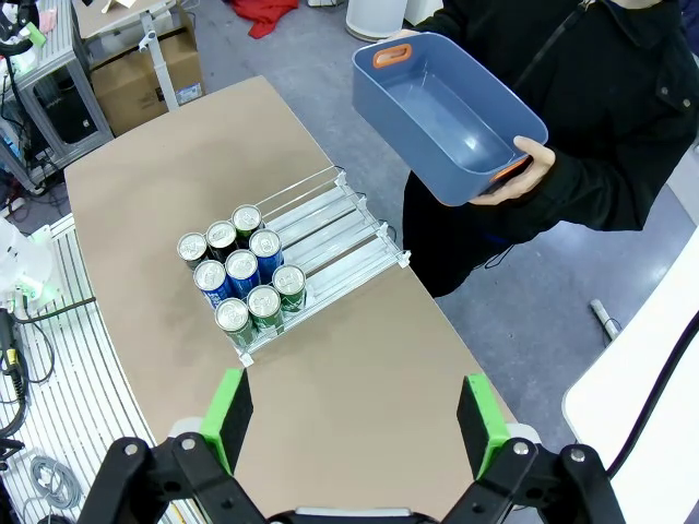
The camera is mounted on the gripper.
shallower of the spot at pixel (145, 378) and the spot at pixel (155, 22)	the spot at pixel (145, 378)
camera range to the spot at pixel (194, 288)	73 cm
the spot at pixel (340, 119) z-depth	207 cm
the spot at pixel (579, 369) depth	171 cm
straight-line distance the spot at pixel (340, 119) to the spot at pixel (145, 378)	179 cm
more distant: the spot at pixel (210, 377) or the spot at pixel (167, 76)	the spot at pixel (167, 76)
